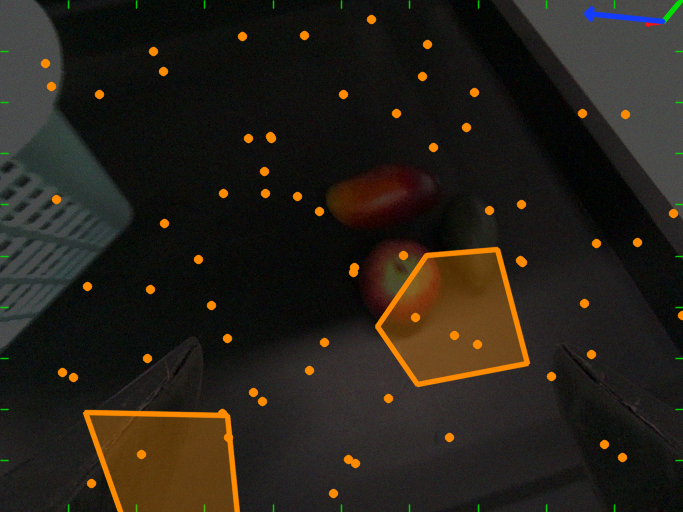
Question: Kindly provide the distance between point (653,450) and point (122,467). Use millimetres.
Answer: 89 mm

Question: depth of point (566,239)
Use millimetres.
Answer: 474 mm

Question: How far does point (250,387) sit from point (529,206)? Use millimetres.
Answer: 370 mm

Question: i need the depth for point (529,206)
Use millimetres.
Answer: 494 mm

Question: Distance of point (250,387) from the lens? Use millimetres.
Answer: 413 mm

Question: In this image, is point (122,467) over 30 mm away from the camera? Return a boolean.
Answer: true

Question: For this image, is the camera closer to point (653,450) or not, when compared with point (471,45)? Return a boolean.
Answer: true

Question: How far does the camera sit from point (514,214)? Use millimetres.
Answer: 489 mm

